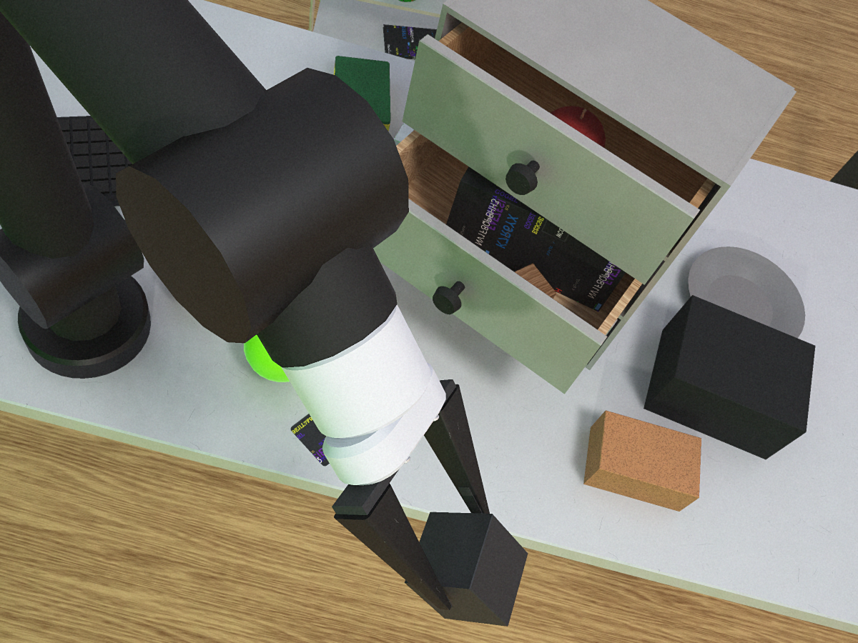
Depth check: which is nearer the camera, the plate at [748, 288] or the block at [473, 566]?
The block.
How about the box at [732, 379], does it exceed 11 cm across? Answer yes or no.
Yes.
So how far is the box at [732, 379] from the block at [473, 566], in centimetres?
Approx. 50.0 cm.
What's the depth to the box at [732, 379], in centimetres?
Approx. 84.2 cm.
